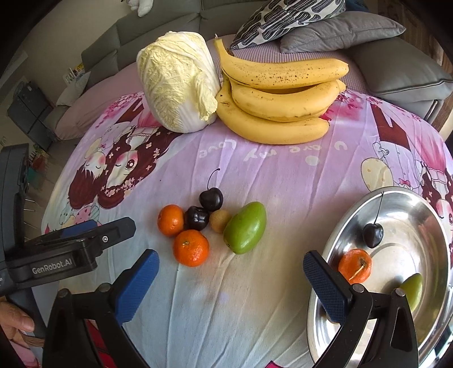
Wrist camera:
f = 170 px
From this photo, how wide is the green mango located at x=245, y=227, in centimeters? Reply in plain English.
I'd say 3.6 cm.

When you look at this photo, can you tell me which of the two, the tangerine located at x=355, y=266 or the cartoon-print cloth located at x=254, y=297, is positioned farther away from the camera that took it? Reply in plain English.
It would be the cartoon-print cloth.

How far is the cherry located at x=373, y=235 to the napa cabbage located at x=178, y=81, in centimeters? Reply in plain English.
The distance is about 28.0 cm.

